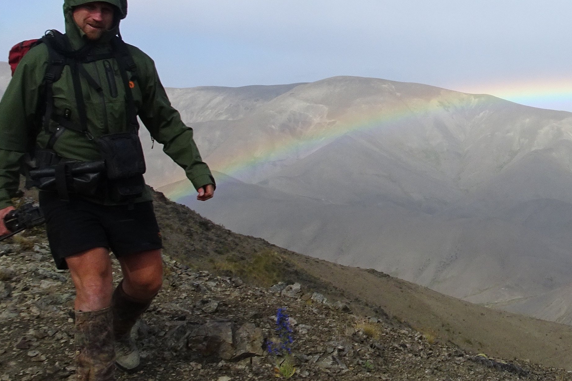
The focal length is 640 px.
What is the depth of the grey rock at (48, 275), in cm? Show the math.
Edges: (33, 272), (67, 278)
Physical span ≈ 32.4 cm
Span in the image = √((67 - 33)² + (278 - 272)²) = 35 px
Depth = focal length · physical span / span in the image = 640 · 32.4 / 35 = 592.5 cm
